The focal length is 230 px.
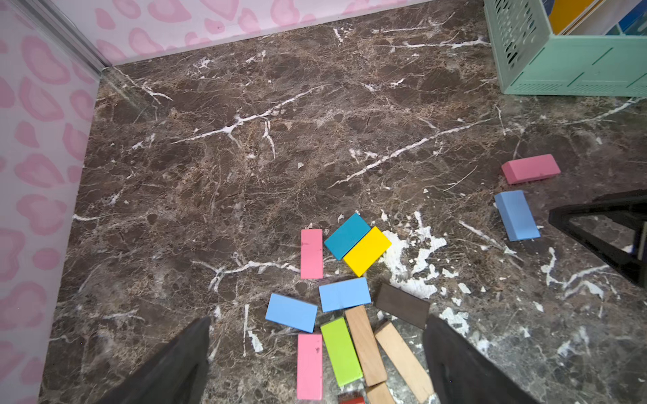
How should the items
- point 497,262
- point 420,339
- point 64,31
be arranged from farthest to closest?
point 64,31 > point 497,262 > point 420,339

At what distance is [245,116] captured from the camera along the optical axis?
1.301 ft

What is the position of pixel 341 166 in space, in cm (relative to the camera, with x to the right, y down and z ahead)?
(3.9, -5.1, 35.2)

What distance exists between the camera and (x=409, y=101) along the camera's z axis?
1.249 ft

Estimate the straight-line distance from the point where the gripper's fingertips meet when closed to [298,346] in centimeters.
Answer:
21.8

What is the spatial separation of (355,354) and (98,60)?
69.0cm

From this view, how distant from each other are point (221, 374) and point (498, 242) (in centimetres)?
38.6

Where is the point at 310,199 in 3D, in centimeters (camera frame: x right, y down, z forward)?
(-0.9, -0.2, 33.8)

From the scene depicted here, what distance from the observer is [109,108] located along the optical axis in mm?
425

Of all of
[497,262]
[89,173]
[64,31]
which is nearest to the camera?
[497,262]

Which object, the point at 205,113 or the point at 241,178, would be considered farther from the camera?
the point at 205,113

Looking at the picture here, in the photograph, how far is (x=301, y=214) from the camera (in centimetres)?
33.2

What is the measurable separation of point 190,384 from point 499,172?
0.413 m

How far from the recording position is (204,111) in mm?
406

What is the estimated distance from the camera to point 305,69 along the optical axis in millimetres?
421

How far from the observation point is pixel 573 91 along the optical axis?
35.2cm

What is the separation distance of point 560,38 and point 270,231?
0.445 m

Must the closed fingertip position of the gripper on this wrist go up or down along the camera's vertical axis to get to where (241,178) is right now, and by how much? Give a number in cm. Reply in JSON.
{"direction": "up", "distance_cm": 8.4}

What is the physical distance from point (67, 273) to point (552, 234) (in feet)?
2.226

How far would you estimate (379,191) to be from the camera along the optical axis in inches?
13.17

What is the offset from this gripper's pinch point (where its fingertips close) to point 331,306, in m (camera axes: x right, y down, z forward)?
(0.018, 0.070, 0.180)

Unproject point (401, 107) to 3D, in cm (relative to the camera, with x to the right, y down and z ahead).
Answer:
(14.3, -14.7, 37.9)

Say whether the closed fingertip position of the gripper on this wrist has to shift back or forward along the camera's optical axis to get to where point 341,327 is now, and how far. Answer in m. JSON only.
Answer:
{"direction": "forward", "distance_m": 0.172}

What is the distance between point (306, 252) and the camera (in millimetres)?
299

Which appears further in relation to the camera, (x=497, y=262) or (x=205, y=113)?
(x=205, y=113)

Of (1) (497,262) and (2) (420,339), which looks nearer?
(2) (420,339)

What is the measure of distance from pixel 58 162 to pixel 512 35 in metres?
0.784
